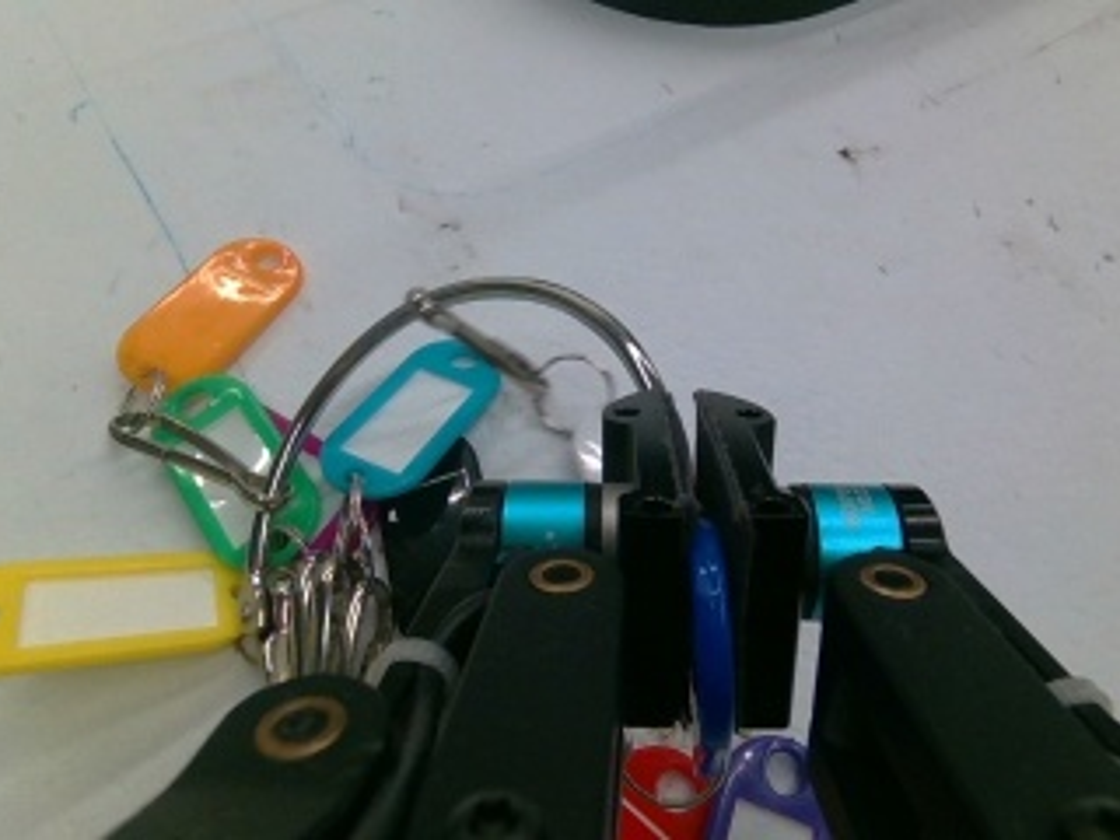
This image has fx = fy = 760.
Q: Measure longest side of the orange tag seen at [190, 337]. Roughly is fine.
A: About 5 cm.
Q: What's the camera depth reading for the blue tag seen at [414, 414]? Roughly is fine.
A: About 16 cm.
